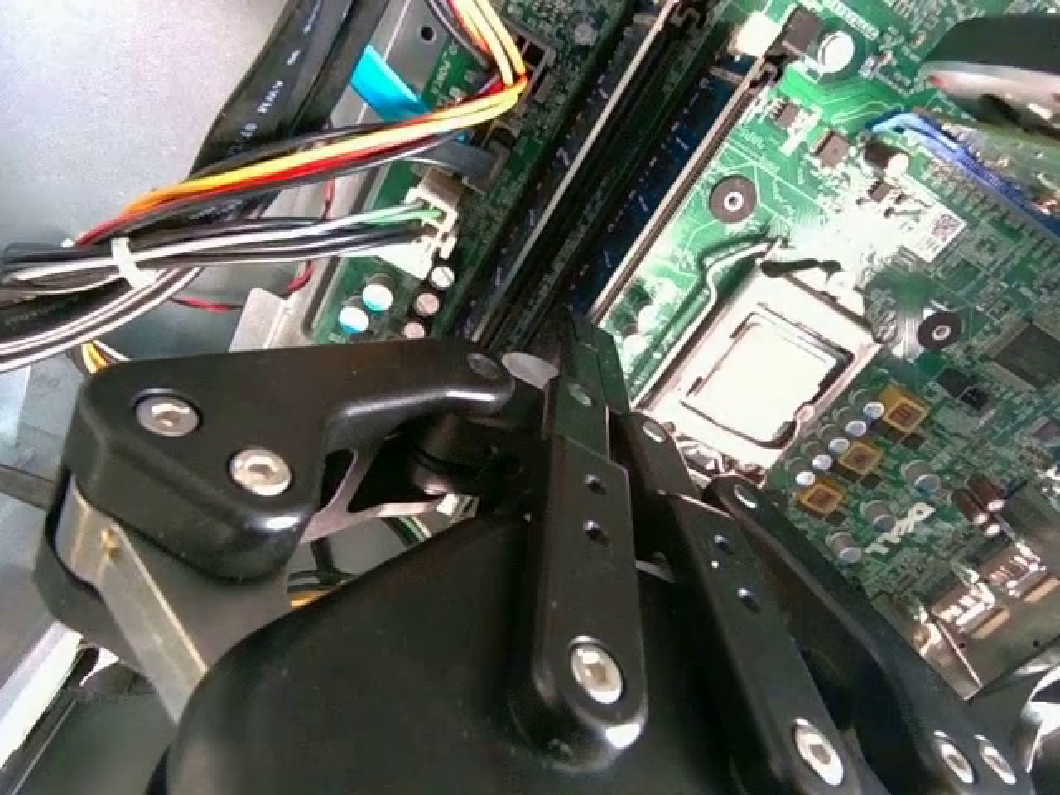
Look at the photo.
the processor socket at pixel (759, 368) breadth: 55 millimeters.
